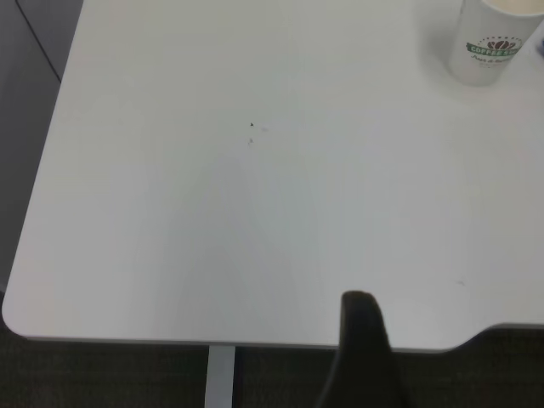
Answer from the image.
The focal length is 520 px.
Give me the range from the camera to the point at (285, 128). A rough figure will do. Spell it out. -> fifty-six centimetres
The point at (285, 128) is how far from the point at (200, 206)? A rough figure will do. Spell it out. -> thirteen centimetres
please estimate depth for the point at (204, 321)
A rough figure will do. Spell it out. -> forty-seven centimetres
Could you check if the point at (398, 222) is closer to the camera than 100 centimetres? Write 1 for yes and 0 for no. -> 1
